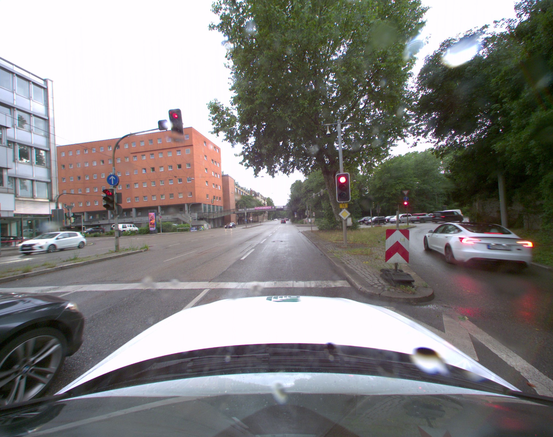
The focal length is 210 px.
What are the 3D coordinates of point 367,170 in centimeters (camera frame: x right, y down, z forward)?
(1158, -614, 2748)

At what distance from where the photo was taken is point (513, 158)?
760 centimetres

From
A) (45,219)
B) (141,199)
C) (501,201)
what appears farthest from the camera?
(141,199)

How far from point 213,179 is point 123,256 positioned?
60.5 meters

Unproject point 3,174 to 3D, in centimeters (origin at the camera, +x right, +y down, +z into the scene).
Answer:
(-2334, -360, 1747)

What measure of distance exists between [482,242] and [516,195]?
13280mm

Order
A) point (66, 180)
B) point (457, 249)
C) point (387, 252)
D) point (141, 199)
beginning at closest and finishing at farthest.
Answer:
point (387, 252)
point (457, 249)
point (141, 199)
point (66, 180)

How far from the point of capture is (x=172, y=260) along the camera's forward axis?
27.5ft

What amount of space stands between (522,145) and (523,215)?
11.3 metres

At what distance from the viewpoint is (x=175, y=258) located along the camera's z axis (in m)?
9.01

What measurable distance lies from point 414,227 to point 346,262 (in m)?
22.3

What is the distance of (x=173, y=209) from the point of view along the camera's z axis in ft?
199

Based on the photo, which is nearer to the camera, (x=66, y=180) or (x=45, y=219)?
(x=45, y=219)

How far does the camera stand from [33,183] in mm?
21995

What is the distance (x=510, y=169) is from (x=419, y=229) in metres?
10.0

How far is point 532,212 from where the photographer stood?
13689mm

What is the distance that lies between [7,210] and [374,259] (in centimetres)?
2809

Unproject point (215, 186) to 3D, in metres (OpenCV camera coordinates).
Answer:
(-21.45, -9.99, 68.24)

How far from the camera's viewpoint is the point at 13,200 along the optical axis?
58.2ft

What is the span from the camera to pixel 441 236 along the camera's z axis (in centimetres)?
805

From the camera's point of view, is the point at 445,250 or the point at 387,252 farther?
the point at 445,250

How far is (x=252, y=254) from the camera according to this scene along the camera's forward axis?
9.19 m

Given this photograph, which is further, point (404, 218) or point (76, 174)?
point (76, 174)
